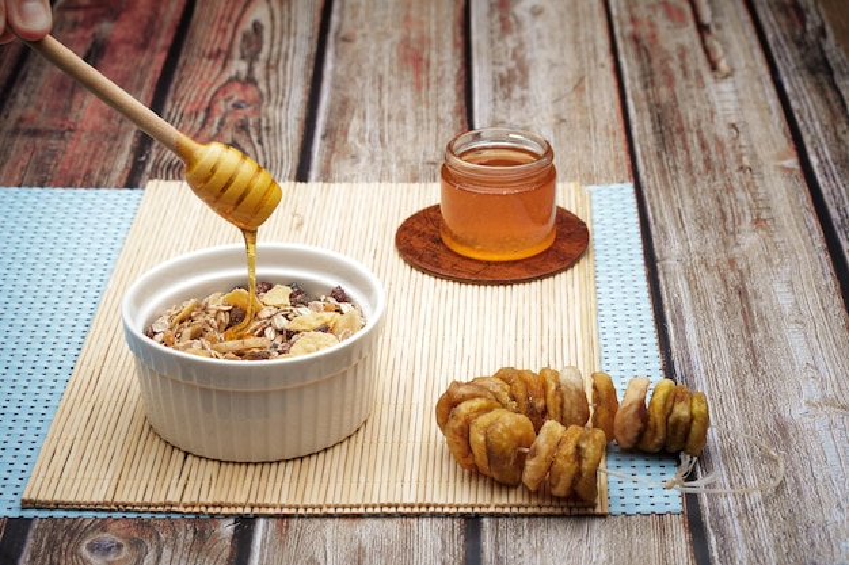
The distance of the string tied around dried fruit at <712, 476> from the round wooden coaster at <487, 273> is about 202 millimetres.
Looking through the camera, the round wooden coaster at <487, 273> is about 927 millimetres away.
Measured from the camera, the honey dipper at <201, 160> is 756 millimetres away.
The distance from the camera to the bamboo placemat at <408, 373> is 846 millimetres.
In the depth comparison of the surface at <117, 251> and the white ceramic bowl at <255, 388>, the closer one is the white ceramic bowl at <255, 388>.
